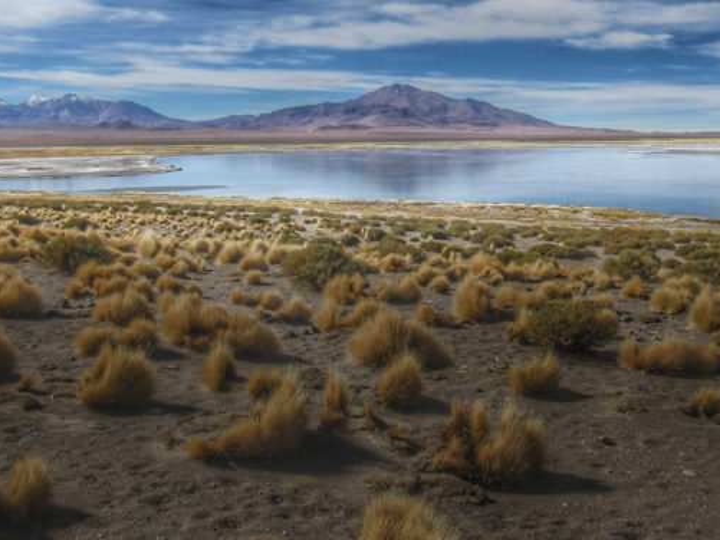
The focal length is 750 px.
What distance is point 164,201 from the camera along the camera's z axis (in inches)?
1476

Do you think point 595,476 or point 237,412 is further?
point 237,412

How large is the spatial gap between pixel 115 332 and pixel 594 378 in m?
4.85

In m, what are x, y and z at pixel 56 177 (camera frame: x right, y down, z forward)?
(-25.44, -7.79, 64.27)

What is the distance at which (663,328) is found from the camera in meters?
9.51

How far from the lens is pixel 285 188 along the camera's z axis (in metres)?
55.4

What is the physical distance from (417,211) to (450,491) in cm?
3066

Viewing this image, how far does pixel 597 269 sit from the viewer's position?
15466mm

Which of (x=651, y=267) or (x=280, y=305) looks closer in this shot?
(x=280, y=305)

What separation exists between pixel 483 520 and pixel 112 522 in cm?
200

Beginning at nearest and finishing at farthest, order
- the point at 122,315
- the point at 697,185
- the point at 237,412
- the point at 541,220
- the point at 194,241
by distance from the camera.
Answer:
the point at 237,412, the point at 122,315, the point at 194,241, the point at 541,220, the point at 697,185

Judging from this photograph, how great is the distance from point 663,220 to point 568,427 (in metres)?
28.7

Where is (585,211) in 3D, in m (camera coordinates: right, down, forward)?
(10.87, -2.80, 35.88)

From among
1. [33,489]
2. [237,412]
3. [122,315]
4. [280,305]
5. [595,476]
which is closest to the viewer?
[33,489]

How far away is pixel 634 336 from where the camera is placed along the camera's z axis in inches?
349

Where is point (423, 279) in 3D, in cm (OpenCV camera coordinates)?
(112, 16, 1317)

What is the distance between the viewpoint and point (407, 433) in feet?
18.3

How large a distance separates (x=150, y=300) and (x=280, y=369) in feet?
13.3

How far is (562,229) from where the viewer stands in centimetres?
2573

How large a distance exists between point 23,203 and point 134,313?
2733 centimetres

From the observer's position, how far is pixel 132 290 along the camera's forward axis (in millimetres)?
9648

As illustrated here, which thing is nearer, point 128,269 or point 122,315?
point 122,315

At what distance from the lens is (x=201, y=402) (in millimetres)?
6159
